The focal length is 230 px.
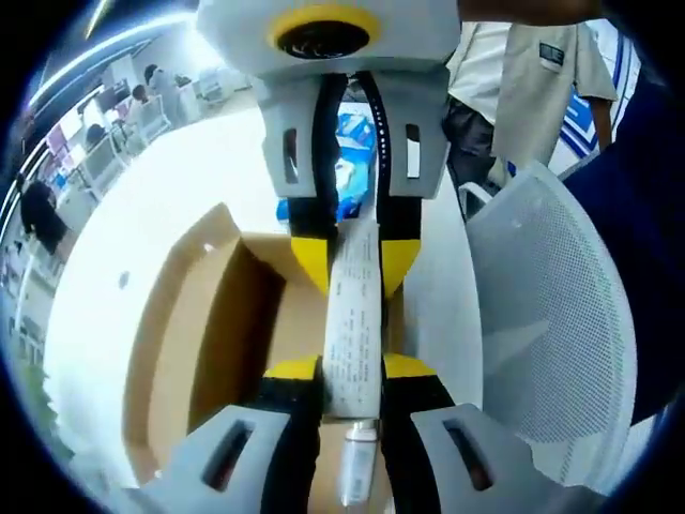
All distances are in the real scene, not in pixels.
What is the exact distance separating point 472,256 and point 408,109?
284 mm

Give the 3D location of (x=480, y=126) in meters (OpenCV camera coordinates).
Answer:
(0.418, -0.414, 0.555)

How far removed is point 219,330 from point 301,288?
114 millimetres

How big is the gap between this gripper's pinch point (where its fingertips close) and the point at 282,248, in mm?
118

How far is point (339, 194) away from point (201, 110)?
4319 mm

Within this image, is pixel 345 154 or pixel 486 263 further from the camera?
pixel 345 154

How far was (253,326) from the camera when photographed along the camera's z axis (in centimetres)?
21.9

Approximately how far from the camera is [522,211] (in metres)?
0.230

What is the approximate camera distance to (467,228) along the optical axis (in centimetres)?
32.3

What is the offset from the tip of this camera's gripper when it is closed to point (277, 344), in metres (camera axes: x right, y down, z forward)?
(-0.078, 0.048, 0.101)

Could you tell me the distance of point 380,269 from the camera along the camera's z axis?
0.426 ft

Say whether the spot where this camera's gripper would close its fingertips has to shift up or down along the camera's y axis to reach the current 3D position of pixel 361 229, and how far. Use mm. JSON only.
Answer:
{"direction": "up", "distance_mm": 66}

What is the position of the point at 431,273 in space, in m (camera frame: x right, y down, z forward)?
(0.103, 0.024, 0.274)

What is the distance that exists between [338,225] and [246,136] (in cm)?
54.5

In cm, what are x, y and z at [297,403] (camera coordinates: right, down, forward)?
(-1.8, 4.9, 6.2)

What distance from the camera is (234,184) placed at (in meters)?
0.382

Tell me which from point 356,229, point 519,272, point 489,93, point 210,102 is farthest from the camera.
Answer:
point 210,102

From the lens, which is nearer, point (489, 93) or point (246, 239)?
point (246, 239)

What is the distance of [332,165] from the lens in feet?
0.365

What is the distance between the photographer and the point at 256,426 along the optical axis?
4.6cm

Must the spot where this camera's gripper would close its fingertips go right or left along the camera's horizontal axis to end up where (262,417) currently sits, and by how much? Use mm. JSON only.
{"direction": "left", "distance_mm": 24}

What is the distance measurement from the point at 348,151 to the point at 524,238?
1.022 feet

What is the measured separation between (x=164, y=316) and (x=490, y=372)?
1.416 ft

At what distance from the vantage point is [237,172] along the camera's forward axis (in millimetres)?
404

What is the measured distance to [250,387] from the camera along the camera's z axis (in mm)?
196

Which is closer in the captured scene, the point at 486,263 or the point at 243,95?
the point at 486,263

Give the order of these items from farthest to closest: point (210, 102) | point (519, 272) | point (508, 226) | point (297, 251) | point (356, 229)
point (210, 102)
point (508, 226)
point (519, 272)
point (356, 229)
point (297, 251)
